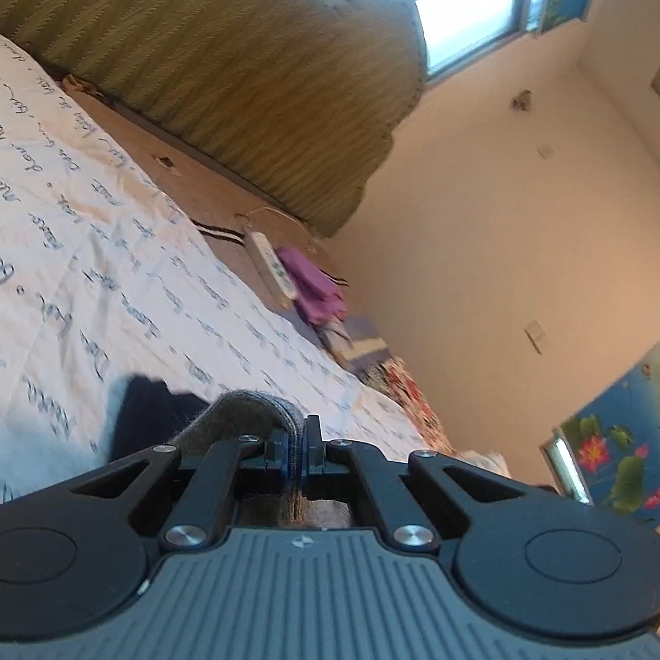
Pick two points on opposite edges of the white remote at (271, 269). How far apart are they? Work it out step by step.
Physical size ≈ 19.3 cm
Edge pixels: (247, 229), (291, 303)
Size in the image = √((291 - 247)² + (303 - 229)²) = 86 px
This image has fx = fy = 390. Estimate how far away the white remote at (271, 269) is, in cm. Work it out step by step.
Depth = focal length × physical size / size in the image = 390 × 19.3 / 86 = 87.5 cm
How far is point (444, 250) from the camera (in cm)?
203.0
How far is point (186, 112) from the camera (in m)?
0.784
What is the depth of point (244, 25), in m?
0.624
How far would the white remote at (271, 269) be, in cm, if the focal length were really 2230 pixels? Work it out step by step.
Depth = focal length × physical size / size in the image = 2230 × 19.3 / 86 = 500.5 cm
